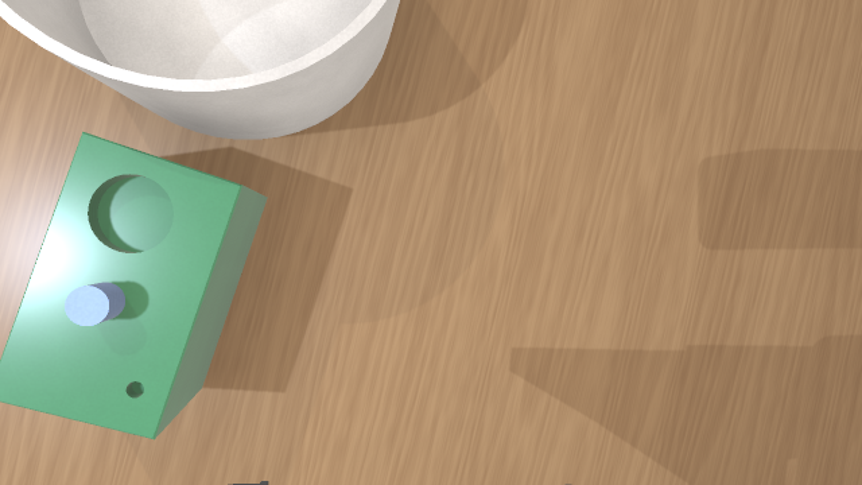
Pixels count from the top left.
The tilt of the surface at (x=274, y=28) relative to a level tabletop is 0°.
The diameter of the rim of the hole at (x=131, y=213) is 2.2 centimeters.
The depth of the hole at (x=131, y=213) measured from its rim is 0.6 centimeters.
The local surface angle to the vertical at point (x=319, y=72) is 1°.
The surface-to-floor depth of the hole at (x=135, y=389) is 0.4 centimeters.
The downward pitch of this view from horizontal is 80°.
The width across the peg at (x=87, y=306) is 1.0 centimeters.
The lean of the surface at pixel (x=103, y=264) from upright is 90°.
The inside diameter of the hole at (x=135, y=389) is 0.5 centimeters.
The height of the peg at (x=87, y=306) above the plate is 1.0 centimeters.
